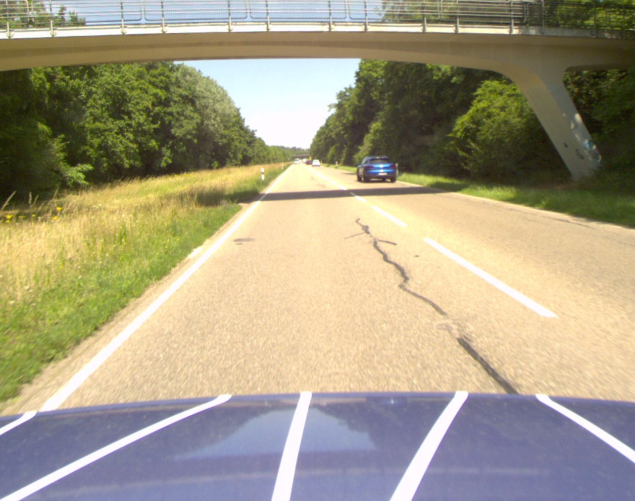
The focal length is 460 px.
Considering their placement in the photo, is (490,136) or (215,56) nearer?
(215,56)

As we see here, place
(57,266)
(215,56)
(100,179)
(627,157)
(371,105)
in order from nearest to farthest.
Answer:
(57,266) → (215,56) → (627,157) → (100,179) → (371,105)

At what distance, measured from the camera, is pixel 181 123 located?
156ft

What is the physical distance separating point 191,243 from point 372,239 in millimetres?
3618

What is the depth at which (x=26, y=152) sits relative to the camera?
24966 millimetres

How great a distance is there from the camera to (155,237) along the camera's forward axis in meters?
10.7

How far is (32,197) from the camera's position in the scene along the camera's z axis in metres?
27.6

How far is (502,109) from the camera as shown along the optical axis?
23955 millimetres

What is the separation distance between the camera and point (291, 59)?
651 inches

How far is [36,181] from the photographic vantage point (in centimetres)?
2919

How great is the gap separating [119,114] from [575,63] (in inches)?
1410

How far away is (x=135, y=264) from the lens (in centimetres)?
787

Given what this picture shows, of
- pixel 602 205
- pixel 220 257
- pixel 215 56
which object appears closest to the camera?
pixel 220 257

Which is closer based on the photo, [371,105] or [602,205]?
[602,205]

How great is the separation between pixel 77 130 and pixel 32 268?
30.1 meters

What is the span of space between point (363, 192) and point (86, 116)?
2715 centimetres

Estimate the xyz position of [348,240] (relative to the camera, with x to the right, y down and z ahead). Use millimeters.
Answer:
(610, -243, 9513)

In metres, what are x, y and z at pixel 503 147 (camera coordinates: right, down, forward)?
(9.22, -5.12, 22.51)

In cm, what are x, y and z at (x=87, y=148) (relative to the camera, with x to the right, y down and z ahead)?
(-1666, -732, 3199)

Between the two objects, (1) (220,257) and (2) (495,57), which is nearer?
(1) (220,257)

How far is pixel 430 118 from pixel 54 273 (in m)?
37.3

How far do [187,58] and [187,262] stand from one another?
422 inches

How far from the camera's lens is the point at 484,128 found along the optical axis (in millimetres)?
22888
